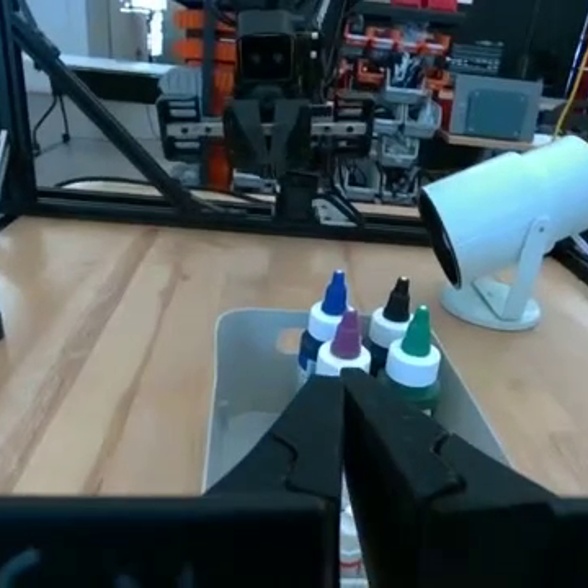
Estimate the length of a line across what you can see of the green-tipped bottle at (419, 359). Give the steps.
Physical size: about 2.7 cm
Edges: (388, 358), (440, 360)
Size in the image = sqrt((440 - 388)^2 + (360 - 358)^2) = 52 px
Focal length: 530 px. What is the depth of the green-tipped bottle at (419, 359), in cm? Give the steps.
Distance from the camera = focal length * physical size / size in the image = 530 * 2.7 / 52 = 27.5 cm
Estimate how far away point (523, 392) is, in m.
0.431
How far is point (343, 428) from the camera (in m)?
0.082
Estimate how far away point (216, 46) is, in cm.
230.1
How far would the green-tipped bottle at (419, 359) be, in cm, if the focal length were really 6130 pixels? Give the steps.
Distance from the camera = focal length * physical size / size in the image = 6130 * 2.7 / 52 = 318.3 cm
